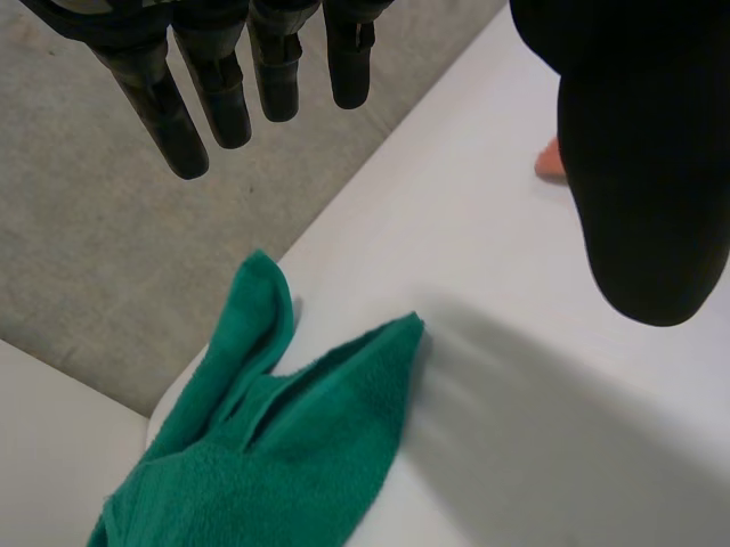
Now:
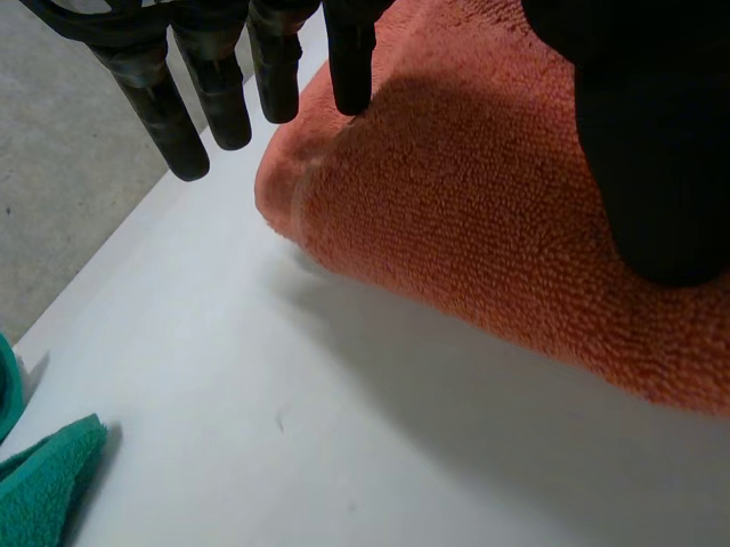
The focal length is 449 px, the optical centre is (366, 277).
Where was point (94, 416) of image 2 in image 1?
[414, 313]
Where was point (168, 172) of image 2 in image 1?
[369, 161]
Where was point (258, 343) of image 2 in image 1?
[567, 252]
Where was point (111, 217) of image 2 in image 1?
[321, 198]
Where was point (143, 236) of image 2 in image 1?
[367, 207]
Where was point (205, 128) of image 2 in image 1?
[401, 122]
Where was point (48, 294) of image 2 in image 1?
hidden
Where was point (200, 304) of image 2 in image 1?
[477, 239]
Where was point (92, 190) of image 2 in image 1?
[310, 175]
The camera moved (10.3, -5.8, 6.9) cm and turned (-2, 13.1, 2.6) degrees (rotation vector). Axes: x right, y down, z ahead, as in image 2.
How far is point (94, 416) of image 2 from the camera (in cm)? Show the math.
Same point in image 1: (414, 313)
Lens distortion: small
Corrected for the turn = (414, 313) rotated by (2, -13.1, -2.6) degrees = (312, 297)
Shift in x = 312 - 94 = 218 px
Pixels from centre = 312 - 366 = -54 px
Depth = (focal length * move right - pixels from centre * move ahead) / shift = (449 * 10.3 - (-54) * 6.9) / 218 = (4624.7 - (-372.6)) / 218 = 4997.3 / 218 = 22.9 cm
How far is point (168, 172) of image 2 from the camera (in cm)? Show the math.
Same point in image 1: (369, 161)
Lens distortion: small
Corrected for the turn = (369, 161) rotated by (2, -13.1, -2.6) degrees = (258, 143)
Shift in x = 258 - 168 = 90 px
Pixels from centre = 258 - 366 = -108 px
Depth = (focal length * move right - pixels from centre * move ahead) / shift = (449 * 10.3 - (-108) * 6.9) / 90 = (4624.7 - (-745.2)) / 90 = 5369.9 / 90 = 59.7 cm
